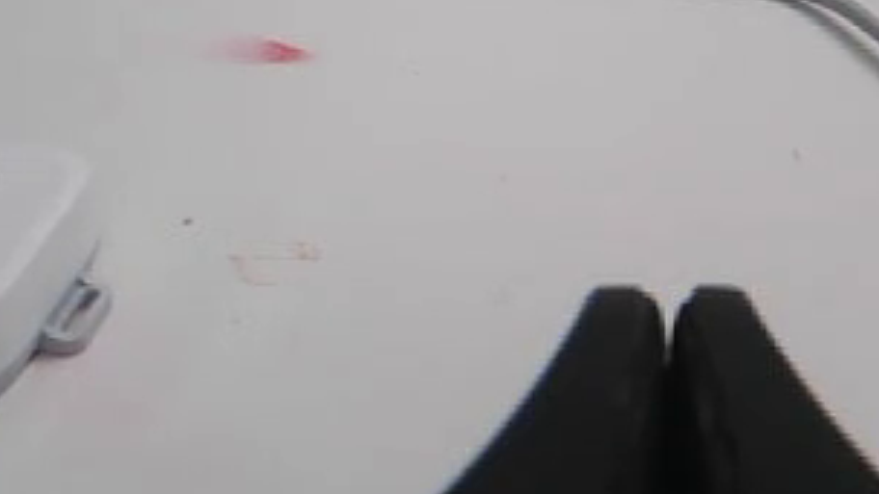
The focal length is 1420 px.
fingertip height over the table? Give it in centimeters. The drop is 18 cm.
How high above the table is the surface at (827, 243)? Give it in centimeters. Its height is 0 cm.
